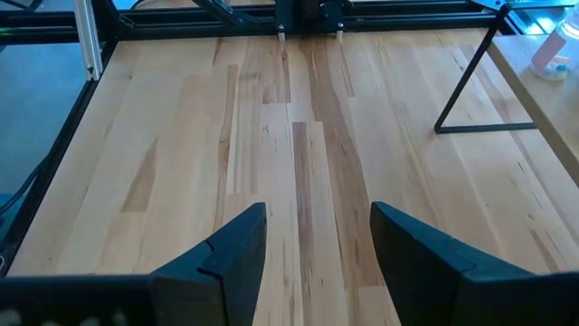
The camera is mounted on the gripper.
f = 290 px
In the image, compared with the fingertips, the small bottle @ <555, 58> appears higher.
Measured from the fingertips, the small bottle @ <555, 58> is 28.0 cm away.
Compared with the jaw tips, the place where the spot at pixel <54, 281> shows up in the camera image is lower.
